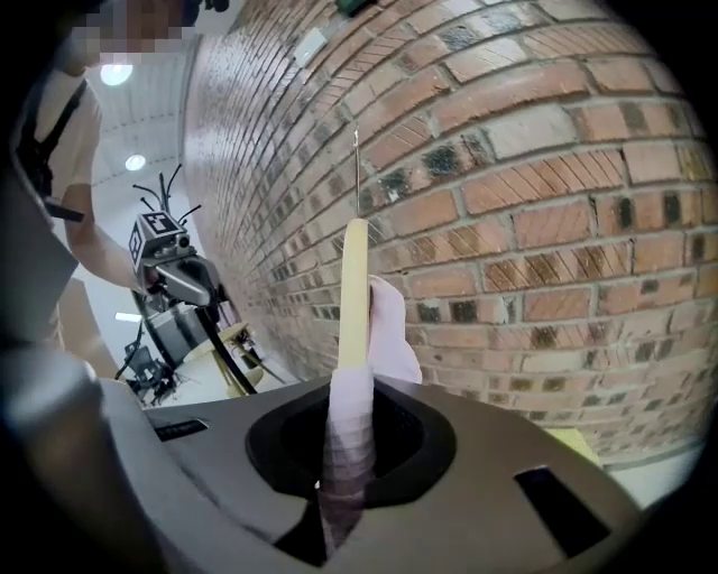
Prompt: Which one is closer up, the surface at (376, 173) or the pink garment at (346, 438)?
Response: the pink garment at (346, 438)

Prompt: Determine whether the surface at (454, 229) is positioned farther from the camera than the surface at (226, 191). Answer yes or no.
Response: no

Prompt: Measure how far the surface at (459, 360) and the pink garment at (346, 438) are from each other.
Response: 35.2 centimetres

Prompt: What distance separates the surface at (381, 184) from the camera?
Response: 26.4 centimetres

